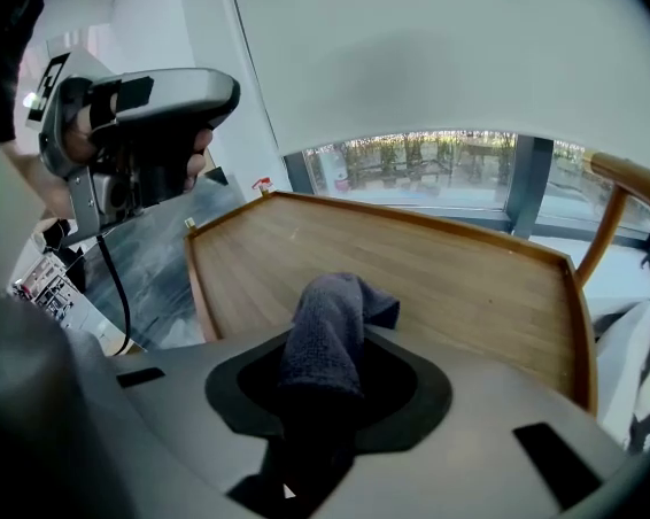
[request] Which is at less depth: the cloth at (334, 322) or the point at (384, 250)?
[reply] the cloth at (334, 322)
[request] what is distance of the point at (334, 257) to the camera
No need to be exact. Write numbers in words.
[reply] twenty-three centimetres
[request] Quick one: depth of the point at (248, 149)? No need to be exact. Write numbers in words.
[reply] fifty-two centimetres
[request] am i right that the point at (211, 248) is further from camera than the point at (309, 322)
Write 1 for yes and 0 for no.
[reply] 1
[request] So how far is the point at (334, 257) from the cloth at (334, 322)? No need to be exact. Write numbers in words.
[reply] fourteen centimetres
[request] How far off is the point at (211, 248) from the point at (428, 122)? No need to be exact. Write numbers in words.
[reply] sixty-one centimetres
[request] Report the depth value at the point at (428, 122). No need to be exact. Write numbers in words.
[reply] thirty-three centimetres
